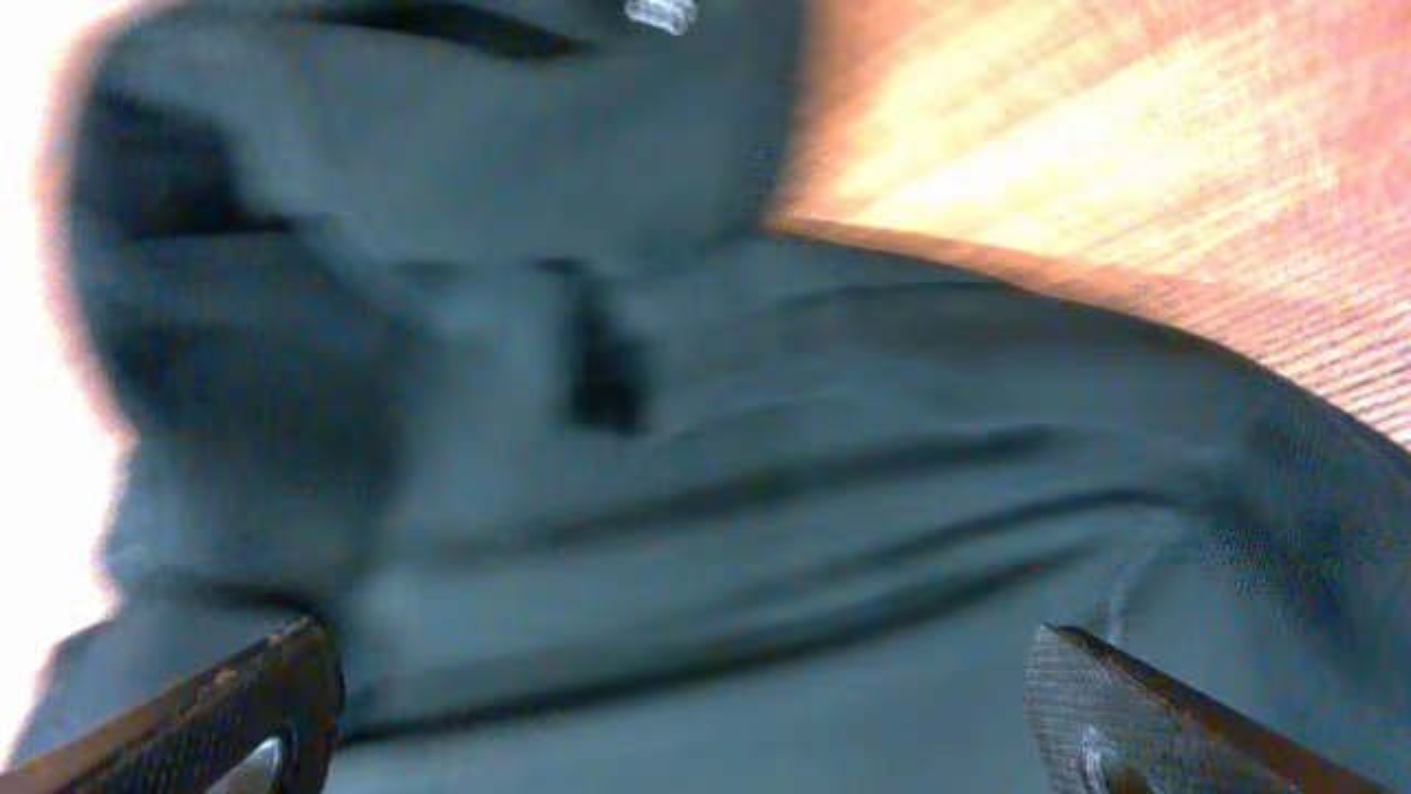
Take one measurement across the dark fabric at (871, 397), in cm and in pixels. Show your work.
Physical size ≈ 29.4 cm
Edges: (120, 397), (1312, 397)
Apparent size = 1312 − 120 = 1192 px
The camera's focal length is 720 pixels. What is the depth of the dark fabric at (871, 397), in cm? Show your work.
Depth = focal length × physical size ÷ apparent size = 720 × 29.4 ÷ 1192 = 17.8 cm
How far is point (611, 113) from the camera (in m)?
0.159
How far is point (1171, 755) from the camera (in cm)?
6.8
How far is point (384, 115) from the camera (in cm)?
16.2
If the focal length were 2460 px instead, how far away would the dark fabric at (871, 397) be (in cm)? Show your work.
Depth = focal length × physical size ÷ apparent size = 2460 × 29.4 ÷ 1192 = 60.7 cm
